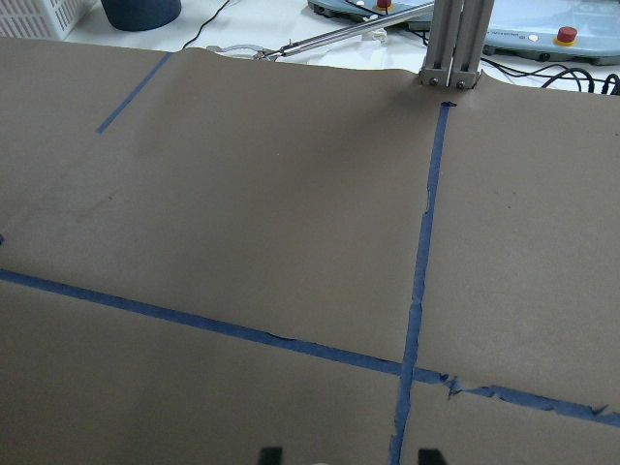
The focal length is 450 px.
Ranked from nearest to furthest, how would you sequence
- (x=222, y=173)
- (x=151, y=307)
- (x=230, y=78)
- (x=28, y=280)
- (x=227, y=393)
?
(x=227, y=393)
(x=151, y=307)
(x=28, y=280)
(x=222, y=173)
(x=230, y=78)

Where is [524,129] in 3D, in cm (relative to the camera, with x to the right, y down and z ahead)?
(24.0, -11.4, 50.4)

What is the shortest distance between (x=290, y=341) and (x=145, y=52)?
52.1 cm

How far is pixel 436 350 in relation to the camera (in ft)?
1.12

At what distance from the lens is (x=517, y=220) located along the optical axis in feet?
1.38

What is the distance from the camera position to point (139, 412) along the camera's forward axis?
32.4cm

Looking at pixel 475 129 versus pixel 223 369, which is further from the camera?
pixel 475 129

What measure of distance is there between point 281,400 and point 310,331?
0.06 meters

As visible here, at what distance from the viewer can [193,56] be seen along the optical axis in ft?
2.12

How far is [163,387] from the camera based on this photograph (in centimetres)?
33.4

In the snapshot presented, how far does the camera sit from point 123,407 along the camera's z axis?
1.070 feet

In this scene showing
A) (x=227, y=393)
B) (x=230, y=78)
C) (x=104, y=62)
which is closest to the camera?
(x=227, y=393)

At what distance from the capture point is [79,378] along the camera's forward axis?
34.2cm

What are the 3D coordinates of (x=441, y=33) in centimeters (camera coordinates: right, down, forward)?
(14.8, -22.5, 50.9)

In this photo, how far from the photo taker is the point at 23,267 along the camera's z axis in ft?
1.36

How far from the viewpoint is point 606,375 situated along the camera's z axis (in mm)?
322

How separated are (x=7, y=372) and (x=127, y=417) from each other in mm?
111

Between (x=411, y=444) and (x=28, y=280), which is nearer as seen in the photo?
(x=411, y=444)

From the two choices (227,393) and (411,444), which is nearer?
(411,444)

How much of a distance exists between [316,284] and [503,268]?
162mm

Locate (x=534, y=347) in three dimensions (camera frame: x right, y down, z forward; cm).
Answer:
(16.9, 8.8, 33.9)

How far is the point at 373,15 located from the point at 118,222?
66.1 cm

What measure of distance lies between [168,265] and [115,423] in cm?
13.8
